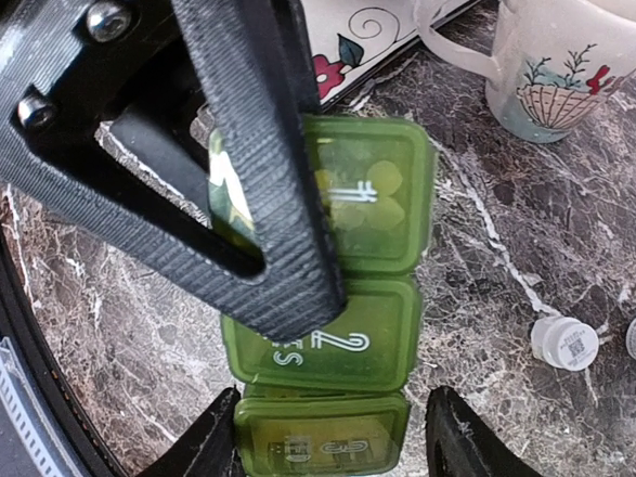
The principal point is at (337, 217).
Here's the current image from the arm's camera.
Input: In mm, how far is the floral mug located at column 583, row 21 from the fingertips along x, y and z, given camera axes x right, y down, z forward? Positive values mean it lies in that axis's positive direction from the fingertips.
Output: (98, -130, 17)
